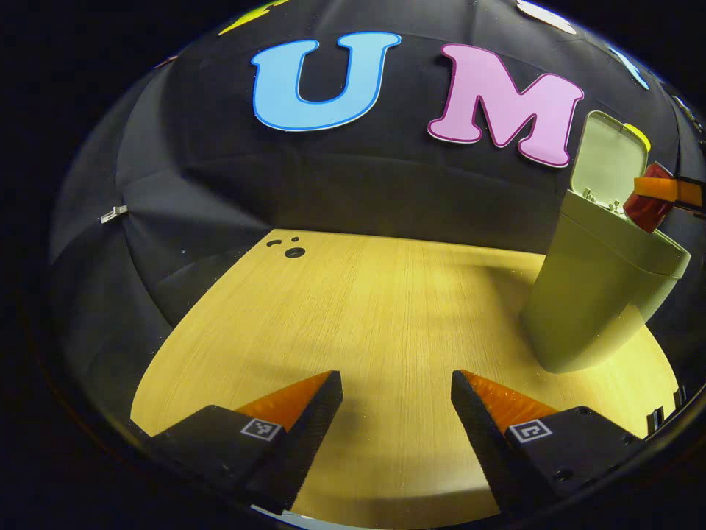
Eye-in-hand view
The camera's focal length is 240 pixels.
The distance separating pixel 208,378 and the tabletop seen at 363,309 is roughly 30.5 cm.
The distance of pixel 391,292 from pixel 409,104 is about 44.8 cm.
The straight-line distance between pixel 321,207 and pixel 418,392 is 52.1 cm.
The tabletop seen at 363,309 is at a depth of 41.8 cm.
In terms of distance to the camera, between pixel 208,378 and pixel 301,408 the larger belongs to pixel 208,378.
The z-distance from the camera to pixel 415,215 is 56.3 cm.
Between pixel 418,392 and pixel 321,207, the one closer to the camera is pixel 418,392.
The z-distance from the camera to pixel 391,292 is 45.9 cm.
